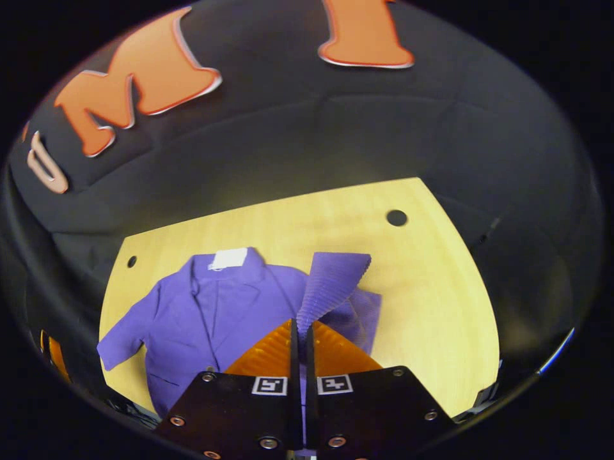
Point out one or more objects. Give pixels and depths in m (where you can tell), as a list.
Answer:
- wooden table (434, 300): 0.308 m
- sleeve (329, 287)

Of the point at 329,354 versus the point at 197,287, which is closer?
the point at 329,354

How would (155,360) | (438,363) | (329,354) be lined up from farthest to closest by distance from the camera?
(155,360), (438,363), (329,354)

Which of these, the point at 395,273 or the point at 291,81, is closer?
the point at 291,81

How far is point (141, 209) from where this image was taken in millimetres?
464

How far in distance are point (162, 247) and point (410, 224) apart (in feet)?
2.260

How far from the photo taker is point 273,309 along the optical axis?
347 millimetres

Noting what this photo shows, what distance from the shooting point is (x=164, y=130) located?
26.9 centimetres

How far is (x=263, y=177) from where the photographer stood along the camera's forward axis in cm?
46.0

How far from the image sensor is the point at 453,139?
0.363 metres

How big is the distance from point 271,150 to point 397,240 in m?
0.337

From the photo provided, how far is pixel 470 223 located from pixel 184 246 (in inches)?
38.70

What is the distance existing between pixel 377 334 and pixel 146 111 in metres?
0.585

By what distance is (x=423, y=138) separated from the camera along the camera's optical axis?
1.230ft

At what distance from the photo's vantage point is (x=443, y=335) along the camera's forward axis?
0.258m

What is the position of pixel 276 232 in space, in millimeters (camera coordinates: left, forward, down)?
(72, 483, 6)

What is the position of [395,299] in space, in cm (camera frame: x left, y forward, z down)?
(-16.2, 32.9, 14.0)

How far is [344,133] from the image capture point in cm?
36.1
